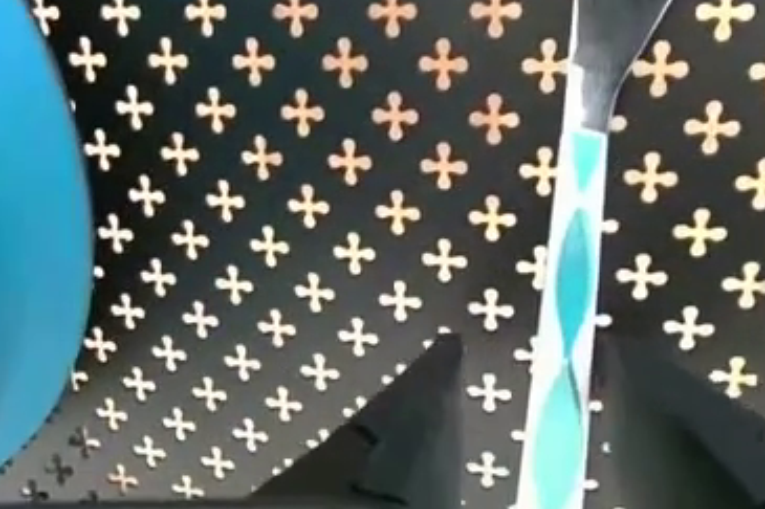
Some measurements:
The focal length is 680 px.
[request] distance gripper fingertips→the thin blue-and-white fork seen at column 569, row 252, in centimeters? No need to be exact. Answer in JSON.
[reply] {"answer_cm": 2}
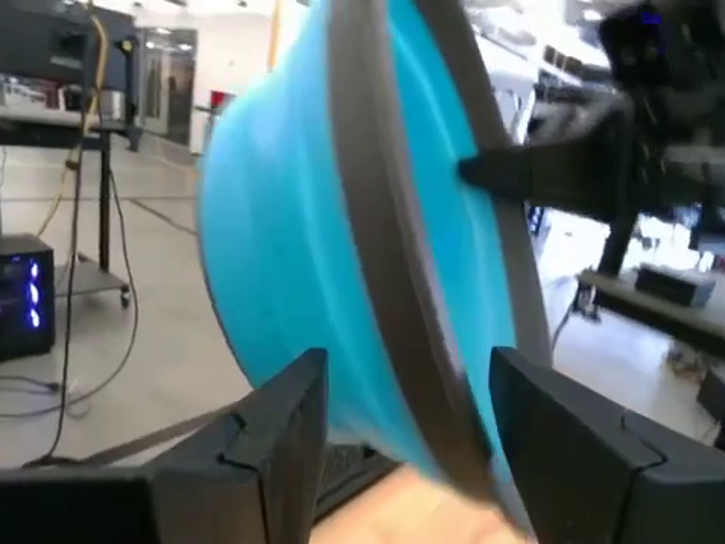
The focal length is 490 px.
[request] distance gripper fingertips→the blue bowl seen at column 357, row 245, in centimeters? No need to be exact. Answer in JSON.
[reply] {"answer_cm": 3}
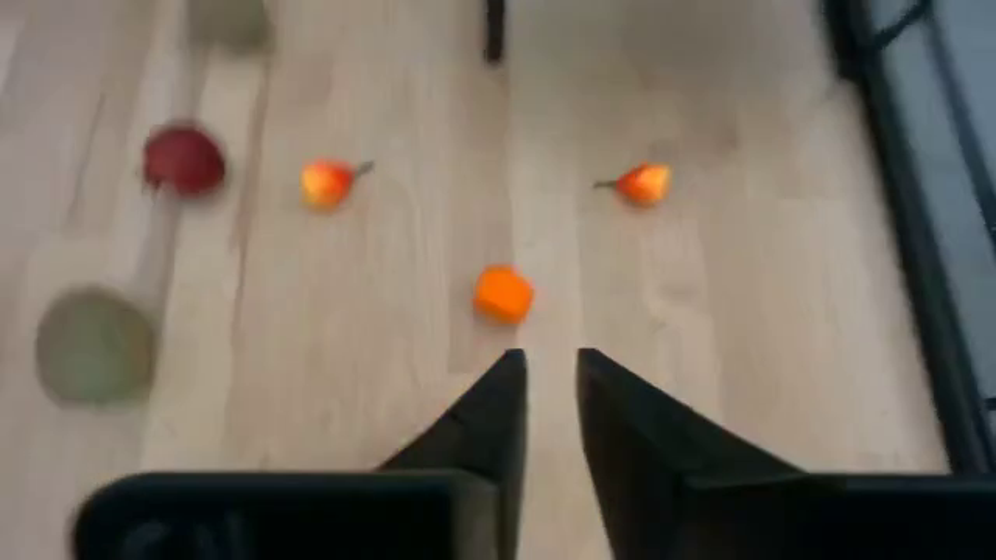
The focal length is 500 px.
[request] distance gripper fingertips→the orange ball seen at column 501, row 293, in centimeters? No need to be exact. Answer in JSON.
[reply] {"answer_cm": 21}
